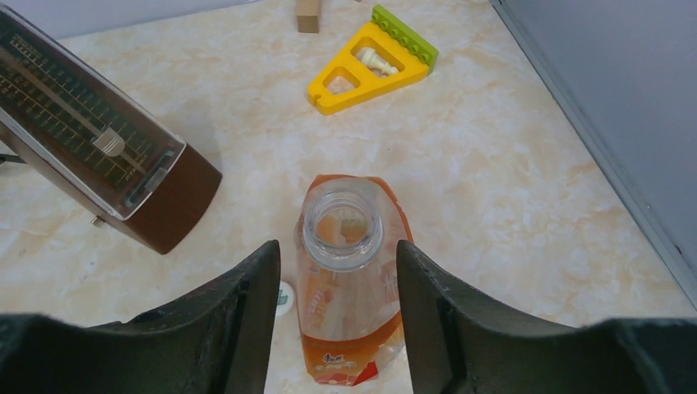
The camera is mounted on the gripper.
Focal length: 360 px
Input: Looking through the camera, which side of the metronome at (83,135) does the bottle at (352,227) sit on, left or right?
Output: right
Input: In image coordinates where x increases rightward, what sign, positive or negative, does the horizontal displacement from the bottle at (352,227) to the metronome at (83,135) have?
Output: negative
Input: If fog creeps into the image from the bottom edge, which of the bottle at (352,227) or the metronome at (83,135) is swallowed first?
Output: the bottle
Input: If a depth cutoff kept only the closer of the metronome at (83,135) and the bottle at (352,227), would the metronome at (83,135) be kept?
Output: no
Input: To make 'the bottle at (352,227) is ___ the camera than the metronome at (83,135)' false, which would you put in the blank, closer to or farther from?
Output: farther from
